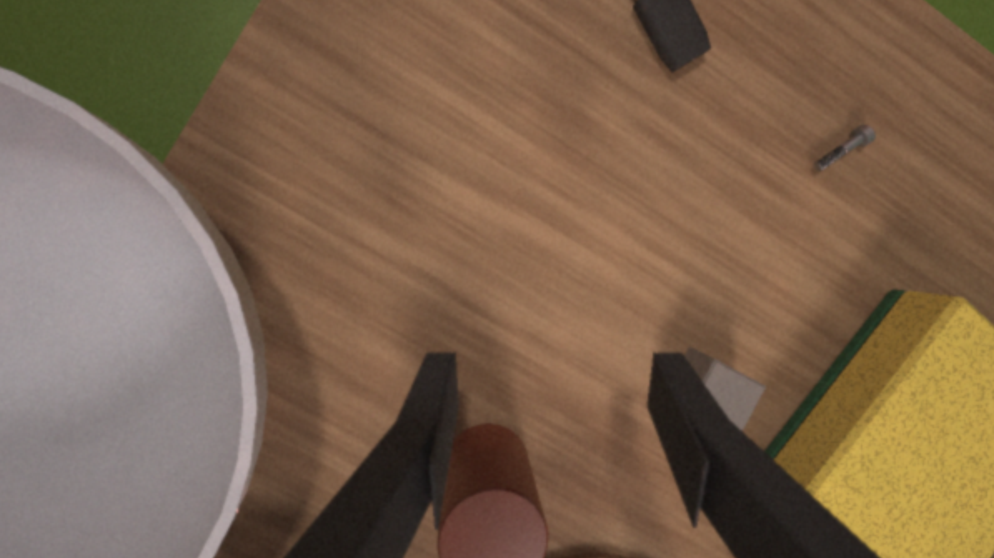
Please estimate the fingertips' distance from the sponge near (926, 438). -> The gap is 5.4 in.
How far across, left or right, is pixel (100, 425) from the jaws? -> 5.7 in to the left.
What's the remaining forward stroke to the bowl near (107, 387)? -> Approximately 1.2 in.
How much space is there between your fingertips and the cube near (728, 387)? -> Roughly 2.9 in.
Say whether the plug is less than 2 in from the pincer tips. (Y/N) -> N
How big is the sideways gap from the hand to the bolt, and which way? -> Probably 4.5 in to the right.
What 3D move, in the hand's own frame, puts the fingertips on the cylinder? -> 0.7 in to the left, 1.4 in down and 0.4 in back in the hand's frame.
